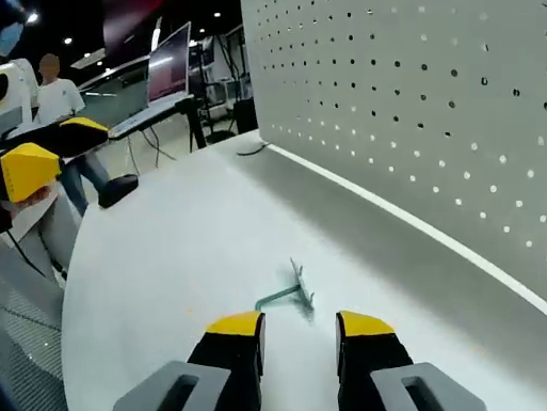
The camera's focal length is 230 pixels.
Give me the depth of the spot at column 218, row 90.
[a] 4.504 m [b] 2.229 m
[a] 4.504 m
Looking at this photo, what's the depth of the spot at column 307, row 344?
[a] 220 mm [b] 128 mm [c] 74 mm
[b] 128 mm
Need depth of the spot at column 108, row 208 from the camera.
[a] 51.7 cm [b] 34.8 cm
[b] 34.8 cm
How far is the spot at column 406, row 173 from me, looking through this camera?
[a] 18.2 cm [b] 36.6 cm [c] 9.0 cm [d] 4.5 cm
[a] 18.2 cm
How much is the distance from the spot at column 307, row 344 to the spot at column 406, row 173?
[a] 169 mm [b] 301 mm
[a] 169 mm
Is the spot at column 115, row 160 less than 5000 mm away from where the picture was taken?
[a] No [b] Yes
[b] Yes
